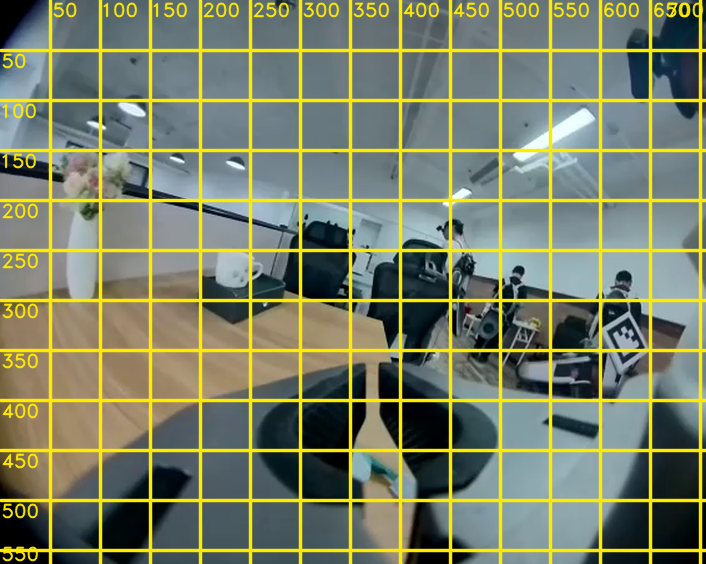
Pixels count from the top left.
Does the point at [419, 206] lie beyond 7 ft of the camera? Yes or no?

Yes

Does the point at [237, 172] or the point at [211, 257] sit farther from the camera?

point at [237, 172]

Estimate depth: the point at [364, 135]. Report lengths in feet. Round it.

11

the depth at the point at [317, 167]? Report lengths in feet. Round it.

15

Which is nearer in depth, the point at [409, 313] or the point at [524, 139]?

point at [409, 313]

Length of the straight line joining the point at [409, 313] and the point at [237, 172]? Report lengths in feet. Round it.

20

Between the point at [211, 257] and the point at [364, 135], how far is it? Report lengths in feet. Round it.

13

